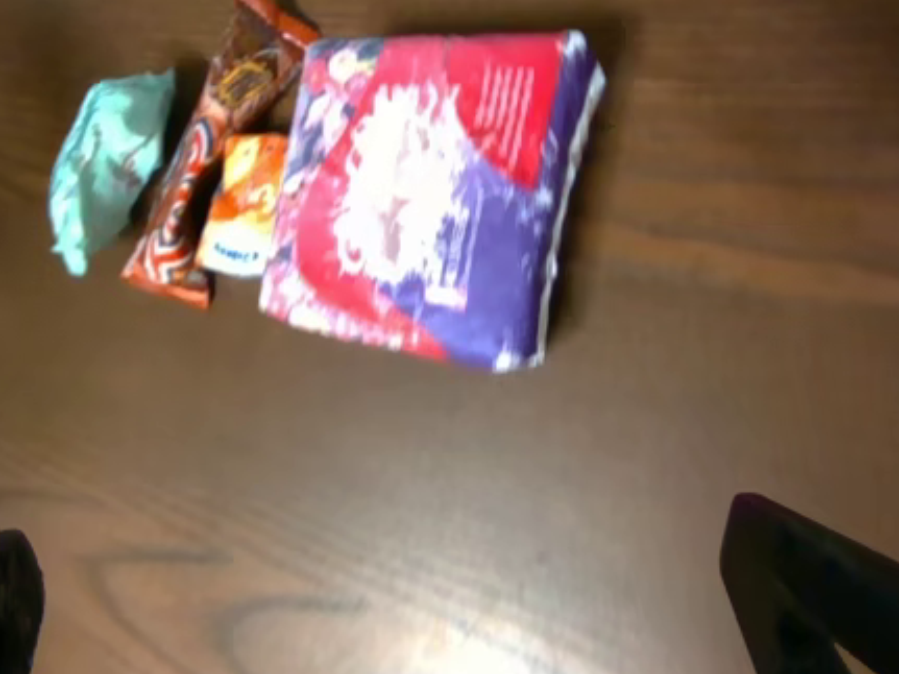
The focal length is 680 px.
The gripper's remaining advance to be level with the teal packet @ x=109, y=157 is 0.299 m.
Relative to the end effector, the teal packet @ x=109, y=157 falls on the left.
